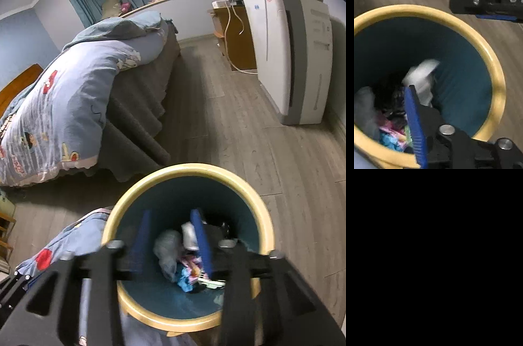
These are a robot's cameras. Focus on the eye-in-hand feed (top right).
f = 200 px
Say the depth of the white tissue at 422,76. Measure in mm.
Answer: 398mm.
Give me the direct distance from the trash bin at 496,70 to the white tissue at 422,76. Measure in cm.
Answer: 15.6cm.
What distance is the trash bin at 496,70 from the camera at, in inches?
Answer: 12.0in.
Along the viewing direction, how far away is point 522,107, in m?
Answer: 0.640m.
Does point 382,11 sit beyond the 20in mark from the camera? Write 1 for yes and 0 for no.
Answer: 0
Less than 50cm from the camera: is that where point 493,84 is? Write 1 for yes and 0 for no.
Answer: 1
